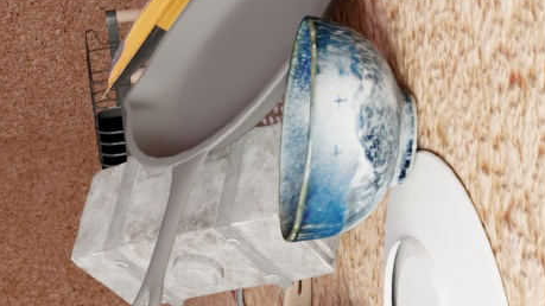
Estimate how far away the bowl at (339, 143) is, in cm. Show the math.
Opposite edges: (333, 22), (319, 240)
True span ≈ 11.1 cm
Span in the image = √((333 - 319)² + (240 - 22)²) = 218 px
Focal length ≈ 1090 px
Depth = focal length · true span / span in the image = 1090 · 11.1 / 218 = 55.5 cm
